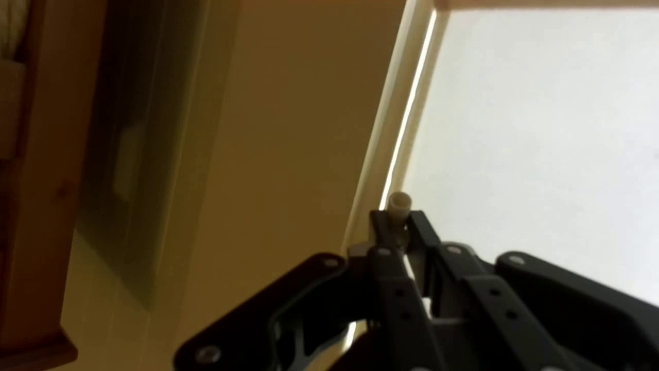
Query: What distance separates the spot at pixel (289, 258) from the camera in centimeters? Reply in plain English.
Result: Estimated at 25.7 cm.
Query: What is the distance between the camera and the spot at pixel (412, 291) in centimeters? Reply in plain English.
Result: I'd say 9.8 cm.
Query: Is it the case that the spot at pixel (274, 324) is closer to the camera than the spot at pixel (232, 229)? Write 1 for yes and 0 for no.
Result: 1
